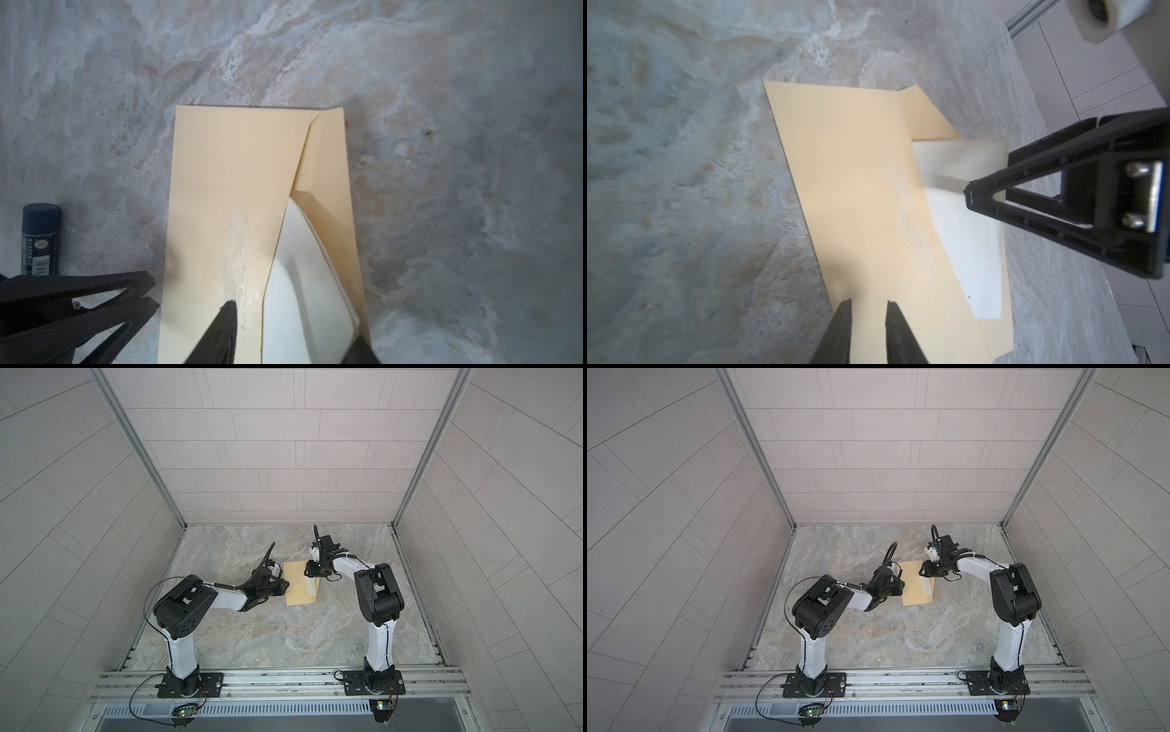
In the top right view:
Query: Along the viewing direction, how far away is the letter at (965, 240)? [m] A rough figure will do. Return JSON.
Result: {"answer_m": 0.17}
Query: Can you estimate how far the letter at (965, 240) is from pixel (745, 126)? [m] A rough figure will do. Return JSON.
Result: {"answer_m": 0.17}
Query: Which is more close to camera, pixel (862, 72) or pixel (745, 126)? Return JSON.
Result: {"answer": "pixel (745, 126)"}
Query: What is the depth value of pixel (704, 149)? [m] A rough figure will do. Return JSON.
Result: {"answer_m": 0.09}
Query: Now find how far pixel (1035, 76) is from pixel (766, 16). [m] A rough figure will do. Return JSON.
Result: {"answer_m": 0.64}
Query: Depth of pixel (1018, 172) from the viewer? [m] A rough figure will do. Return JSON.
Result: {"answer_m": 0.11}
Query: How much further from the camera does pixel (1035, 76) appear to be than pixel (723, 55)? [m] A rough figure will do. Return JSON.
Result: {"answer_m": 0.40}
